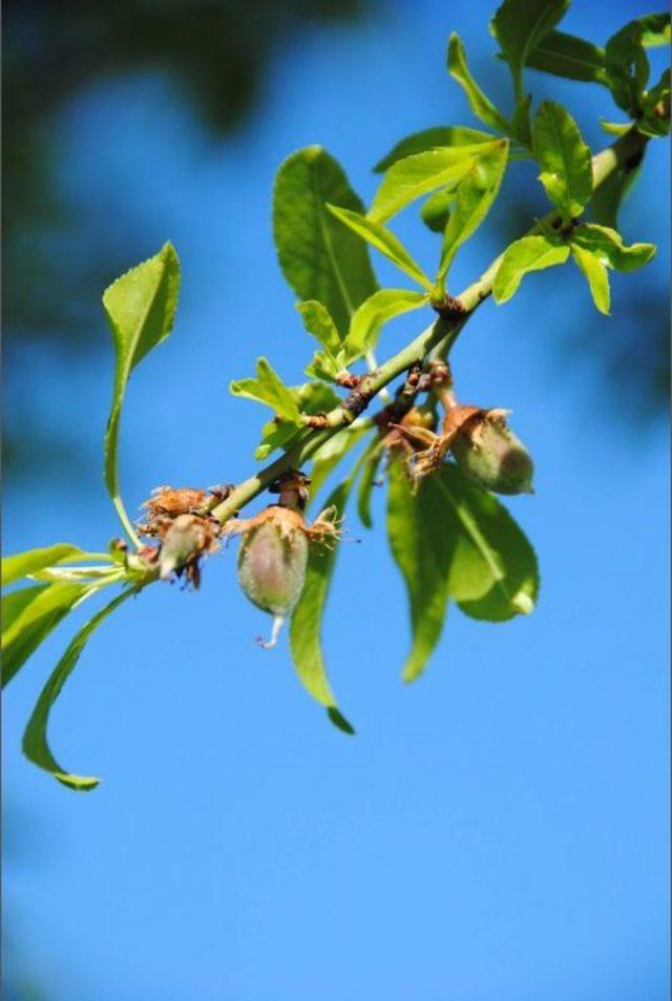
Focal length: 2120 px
depth of the young almond fruit at pixel (278,550)
(Unit: millimeters)
Answer:
260 mm.
What distance separates the green leaf at pixel (134,340) from the camera (millimeters)?
Answer:
276 mm.
For this image, determine the depth of the almond tree branch at pixel (417,346). (Unit: millimeters)
Answer:
274 mm.
Is the surface at (615,174) located more distant from the camera compared to the surface at (292,446)? Yes or no?
Answer:
Yes.
